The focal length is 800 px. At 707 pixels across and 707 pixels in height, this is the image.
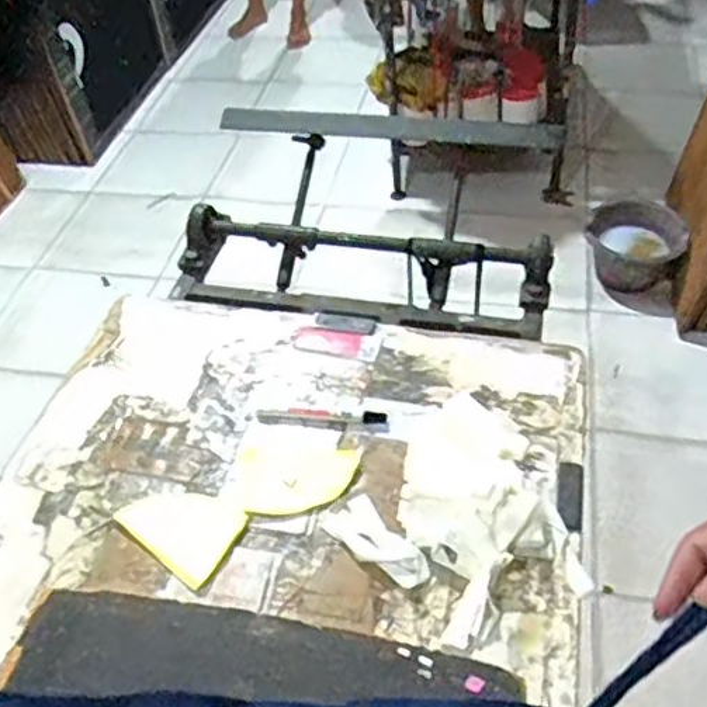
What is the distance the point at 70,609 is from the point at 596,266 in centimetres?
176.7

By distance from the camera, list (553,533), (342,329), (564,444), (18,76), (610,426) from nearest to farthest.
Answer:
(553,533) < (564,444) < (342,329) < (610,426) < (18,76)

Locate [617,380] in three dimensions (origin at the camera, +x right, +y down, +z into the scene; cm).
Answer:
(64.7, 6.5, 195.8)

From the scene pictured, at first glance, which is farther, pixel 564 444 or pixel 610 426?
pixel 610 426

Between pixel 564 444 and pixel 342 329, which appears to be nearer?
pixel 564 444

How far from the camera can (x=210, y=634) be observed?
71.9 cm

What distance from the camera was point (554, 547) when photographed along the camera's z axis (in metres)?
0.767

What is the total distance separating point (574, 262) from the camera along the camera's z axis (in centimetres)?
217.3

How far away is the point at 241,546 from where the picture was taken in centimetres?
78.4

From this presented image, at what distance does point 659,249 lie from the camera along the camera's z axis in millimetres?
2099

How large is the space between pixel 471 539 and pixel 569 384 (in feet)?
0.845

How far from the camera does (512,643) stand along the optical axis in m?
0.704

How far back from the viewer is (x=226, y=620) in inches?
28.65

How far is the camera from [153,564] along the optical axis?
2.532 feet

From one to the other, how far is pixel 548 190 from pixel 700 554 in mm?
2190

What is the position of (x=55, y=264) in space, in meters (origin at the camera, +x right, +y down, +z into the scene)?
(-0.910, -0.270, 2.442)

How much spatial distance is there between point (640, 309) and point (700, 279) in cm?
17.0

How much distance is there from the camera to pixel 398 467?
84.0 centimetres

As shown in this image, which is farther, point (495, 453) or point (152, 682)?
point (495, 453)

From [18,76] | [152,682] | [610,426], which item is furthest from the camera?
[18,76]

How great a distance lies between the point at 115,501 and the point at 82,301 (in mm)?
1593

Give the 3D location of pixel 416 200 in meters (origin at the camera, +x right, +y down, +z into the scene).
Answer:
(0.203, -0.492, 2.561)

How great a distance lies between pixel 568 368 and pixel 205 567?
18.33 inches
